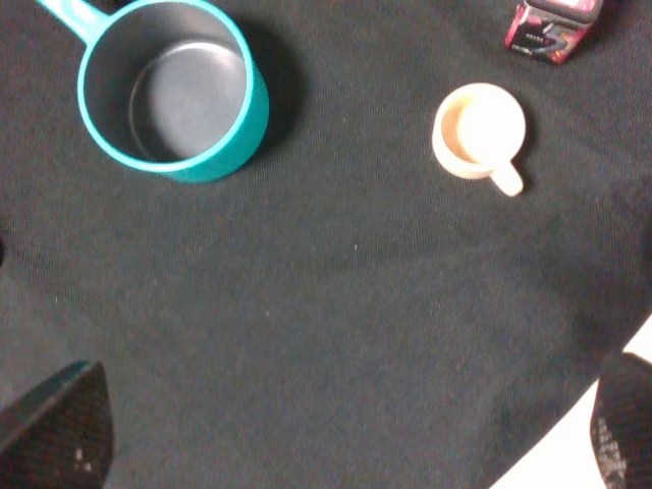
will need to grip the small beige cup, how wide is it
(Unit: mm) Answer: 57
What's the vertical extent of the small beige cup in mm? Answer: 30
